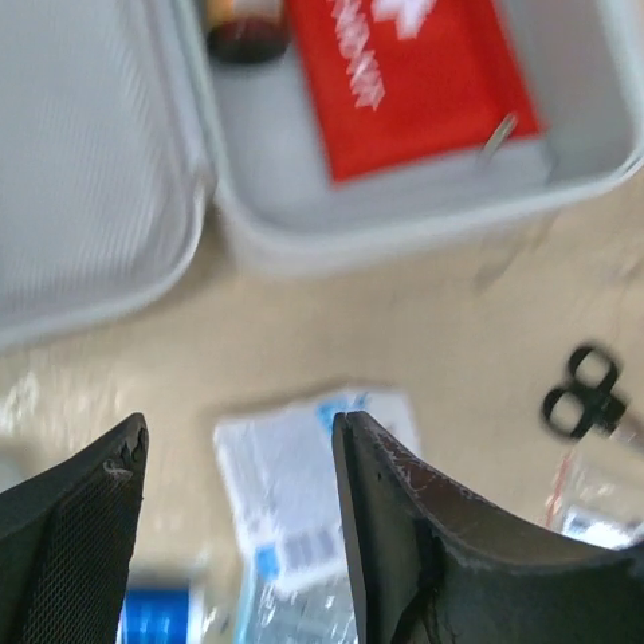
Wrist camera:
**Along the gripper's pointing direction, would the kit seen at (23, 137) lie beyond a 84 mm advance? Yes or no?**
Yes

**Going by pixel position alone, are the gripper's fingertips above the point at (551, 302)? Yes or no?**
No

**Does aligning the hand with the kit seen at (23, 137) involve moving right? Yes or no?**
No

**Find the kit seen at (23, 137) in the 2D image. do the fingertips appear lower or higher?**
Lower

